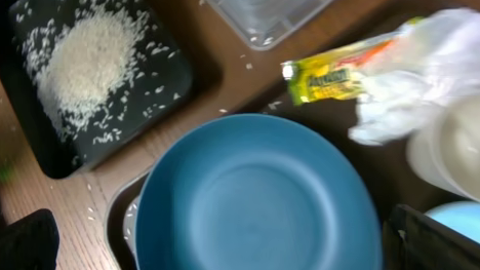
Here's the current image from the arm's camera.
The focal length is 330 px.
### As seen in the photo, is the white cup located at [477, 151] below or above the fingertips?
Above.

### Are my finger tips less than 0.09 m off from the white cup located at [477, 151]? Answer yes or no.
No.

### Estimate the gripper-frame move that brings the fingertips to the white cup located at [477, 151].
Right: 0.177 m, down: 0.044 m, forward: 0.123 m.

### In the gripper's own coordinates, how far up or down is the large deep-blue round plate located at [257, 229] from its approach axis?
Down: 0.157 m.

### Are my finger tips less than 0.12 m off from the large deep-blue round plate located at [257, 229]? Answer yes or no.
No.

